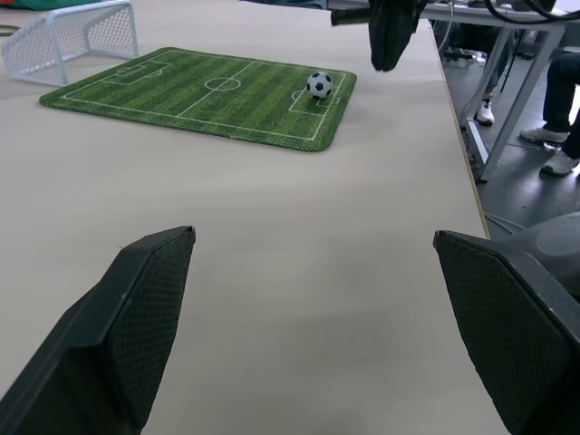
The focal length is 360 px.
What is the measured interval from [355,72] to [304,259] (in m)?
0.289

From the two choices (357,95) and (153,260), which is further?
(357,95)

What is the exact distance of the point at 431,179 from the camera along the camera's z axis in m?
0.216

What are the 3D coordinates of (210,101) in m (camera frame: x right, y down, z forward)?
(-0.062, -0.092, 0.280)

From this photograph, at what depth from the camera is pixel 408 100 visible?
32.2cm

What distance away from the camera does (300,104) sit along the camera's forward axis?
28.7 cm

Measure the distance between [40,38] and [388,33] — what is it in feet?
0.873

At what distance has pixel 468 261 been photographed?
0.084 meters

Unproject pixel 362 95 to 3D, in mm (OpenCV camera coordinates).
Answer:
(66, -112, 323)

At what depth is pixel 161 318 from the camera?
76mm

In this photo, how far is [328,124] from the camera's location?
26.0 centimetres

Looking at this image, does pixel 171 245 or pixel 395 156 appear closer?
pixel 171 245

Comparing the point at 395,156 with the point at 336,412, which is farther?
the point at 395,156

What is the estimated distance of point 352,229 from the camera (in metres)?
0.171

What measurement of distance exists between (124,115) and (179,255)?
0.666 feet

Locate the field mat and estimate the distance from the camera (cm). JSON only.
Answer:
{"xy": [198, 91], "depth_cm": 29.4}

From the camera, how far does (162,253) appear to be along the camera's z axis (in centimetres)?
7.8

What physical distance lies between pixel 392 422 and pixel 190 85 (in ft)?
0.957
